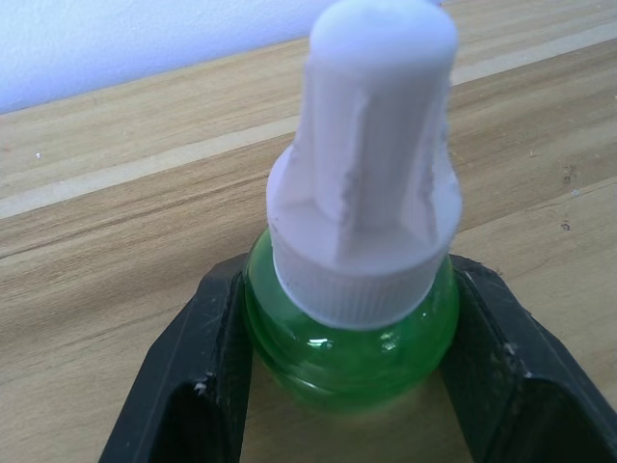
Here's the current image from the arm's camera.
farther from lens, the spot at (131, 203) or the green bottle at (352, 338)	The spot at (131, 203).
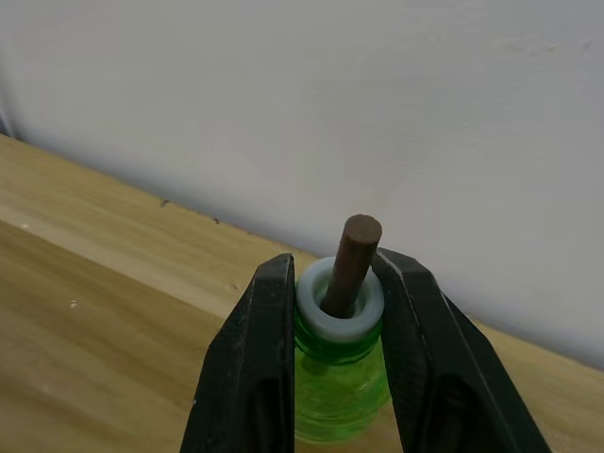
farther from lens, the spot at (377, 314) or the spot at (431, 18)	The spot at (431, 18).
